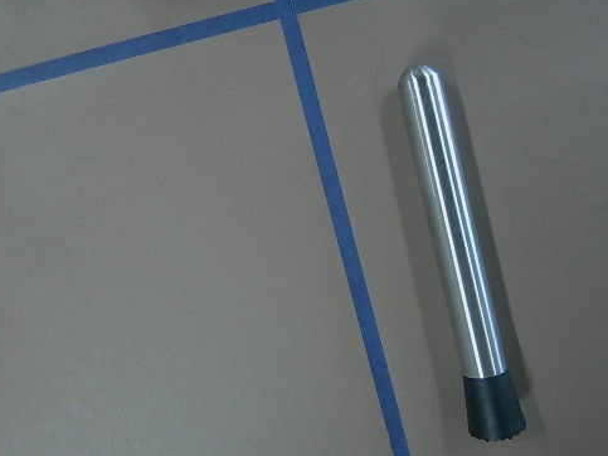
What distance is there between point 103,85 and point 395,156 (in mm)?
168

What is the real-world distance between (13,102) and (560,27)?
12.13 inches

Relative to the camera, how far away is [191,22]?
1.065ft

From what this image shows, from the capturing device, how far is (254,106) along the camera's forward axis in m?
0.328

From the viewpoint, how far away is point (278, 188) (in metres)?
0.333

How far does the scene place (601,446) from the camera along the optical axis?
1.127 feet

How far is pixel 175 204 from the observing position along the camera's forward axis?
0.335 m

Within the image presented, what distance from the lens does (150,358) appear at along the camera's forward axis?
34.4cm

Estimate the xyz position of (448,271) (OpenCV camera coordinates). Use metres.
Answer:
(0.080, 0.024, 0.321)

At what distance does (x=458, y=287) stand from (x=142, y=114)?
0.200 m

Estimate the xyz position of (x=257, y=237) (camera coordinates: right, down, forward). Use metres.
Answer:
(-0.027, 0.005, 0.336)

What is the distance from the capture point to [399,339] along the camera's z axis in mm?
340

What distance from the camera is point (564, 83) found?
12.71 inches

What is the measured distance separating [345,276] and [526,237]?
0.350 feet

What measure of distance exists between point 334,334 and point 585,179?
0.556 ft

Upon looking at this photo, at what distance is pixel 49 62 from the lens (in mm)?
329

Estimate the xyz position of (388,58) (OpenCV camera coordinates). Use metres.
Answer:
(0.047, -0.095, 0.324)

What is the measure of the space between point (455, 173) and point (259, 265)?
0.121m
